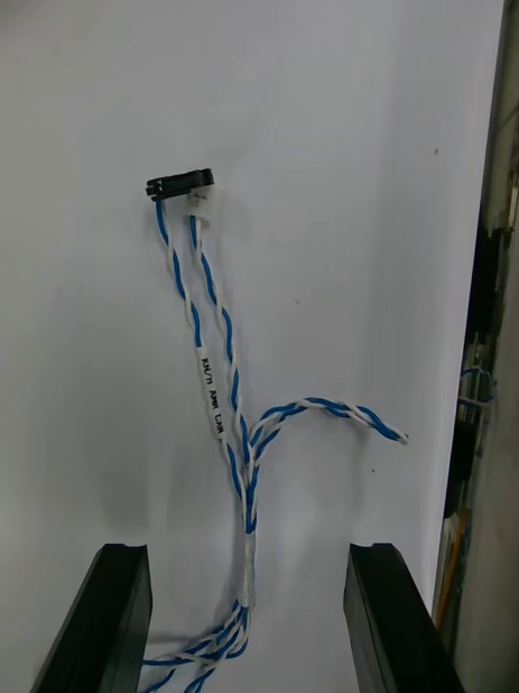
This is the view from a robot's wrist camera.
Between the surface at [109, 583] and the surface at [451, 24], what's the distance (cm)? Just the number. 14.1
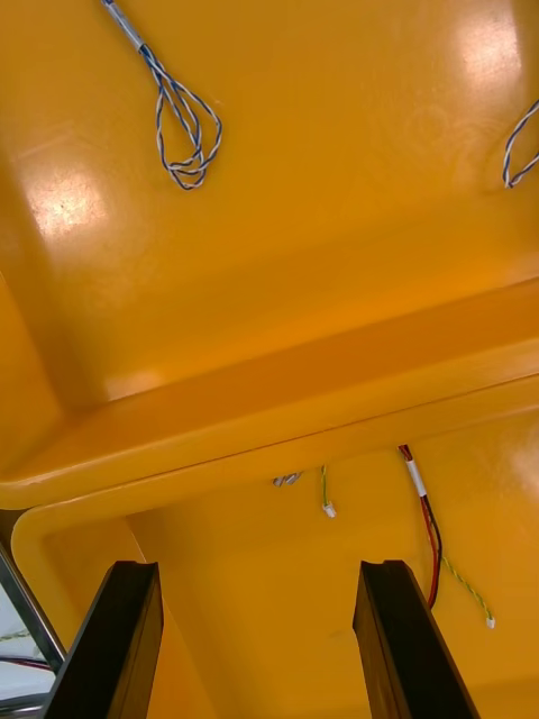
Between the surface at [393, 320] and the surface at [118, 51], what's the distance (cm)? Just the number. 18.2
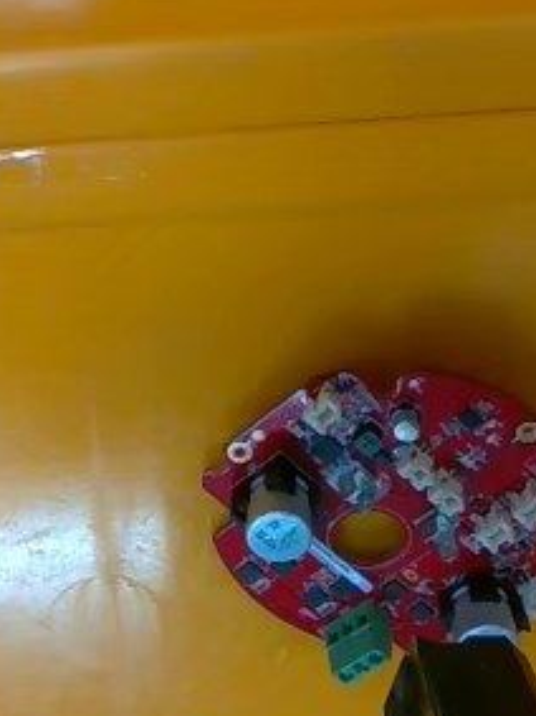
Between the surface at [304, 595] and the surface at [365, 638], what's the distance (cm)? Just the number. 1.9
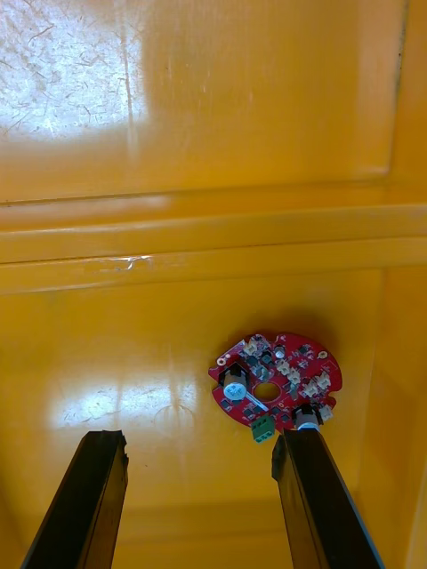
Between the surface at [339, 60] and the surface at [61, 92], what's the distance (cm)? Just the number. 15.4
